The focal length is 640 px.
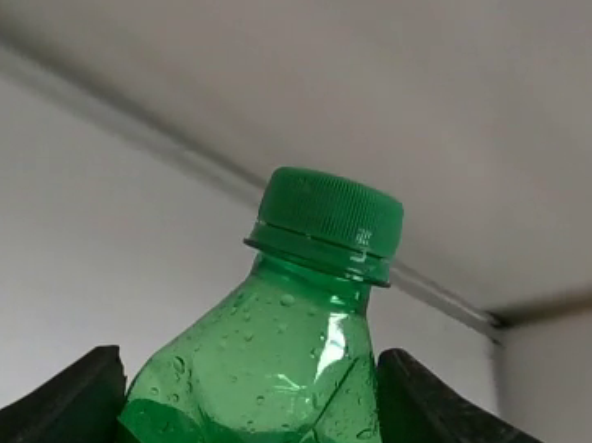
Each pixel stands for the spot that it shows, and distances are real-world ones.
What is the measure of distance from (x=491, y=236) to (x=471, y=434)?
2.603 ft

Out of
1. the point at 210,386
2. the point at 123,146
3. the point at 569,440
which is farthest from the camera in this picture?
the point at 569,440

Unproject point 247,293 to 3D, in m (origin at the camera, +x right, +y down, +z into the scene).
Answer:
(-0.010, 0.015, 0.132)

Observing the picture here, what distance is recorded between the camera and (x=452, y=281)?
0.95m

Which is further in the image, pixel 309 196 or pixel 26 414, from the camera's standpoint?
pixel 309 196

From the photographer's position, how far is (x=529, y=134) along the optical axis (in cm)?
68.8

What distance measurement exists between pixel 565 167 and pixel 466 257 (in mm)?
205

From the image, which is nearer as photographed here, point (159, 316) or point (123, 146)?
point (159, 316)

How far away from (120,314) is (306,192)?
45.9 cm

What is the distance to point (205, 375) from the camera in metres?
0.12

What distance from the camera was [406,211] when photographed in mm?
809

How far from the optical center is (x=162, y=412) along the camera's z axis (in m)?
0.12

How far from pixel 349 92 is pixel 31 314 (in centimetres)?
36.1

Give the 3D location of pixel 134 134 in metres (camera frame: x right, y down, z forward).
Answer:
(-0.163, -0.086, 0.652)

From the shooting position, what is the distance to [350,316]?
0.13 metres

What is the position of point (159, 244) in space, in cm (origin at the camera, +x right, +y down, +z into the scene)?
(-13.2, 2.3, 61.4)

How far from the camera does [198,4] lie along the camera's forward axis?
0.57 metres

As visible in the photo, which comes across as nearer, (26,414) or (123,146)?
(26,414)

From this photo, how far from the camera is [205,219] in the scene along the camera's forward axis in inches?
26.35

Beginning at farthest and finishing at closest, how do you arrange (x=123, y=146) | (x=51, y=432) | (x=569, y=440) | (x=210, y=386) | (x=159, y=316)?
(x=569, y=440) → (x=123, y=146) → (x=159, y=316) → (x=210, y=386) → (x=51, y=432)

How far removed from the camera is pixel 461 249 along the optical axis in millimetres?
878

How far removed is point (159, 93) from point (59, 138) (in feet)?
0.38

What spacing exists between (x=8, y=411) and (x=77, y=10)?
54.4 centimetres
